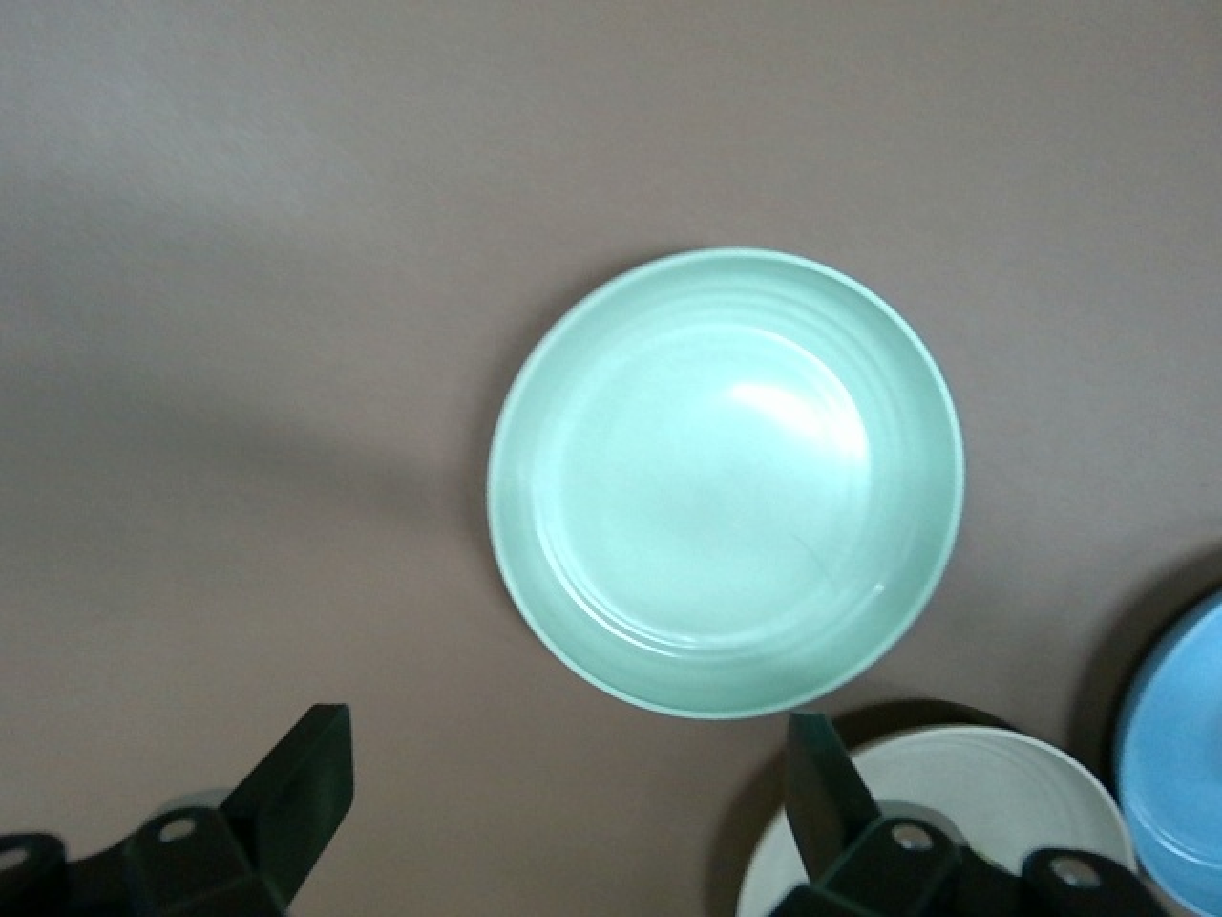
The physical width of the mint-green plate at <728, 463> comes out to 197 millimetres.
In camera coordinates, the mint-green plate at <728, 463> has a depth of 323 millimetres.
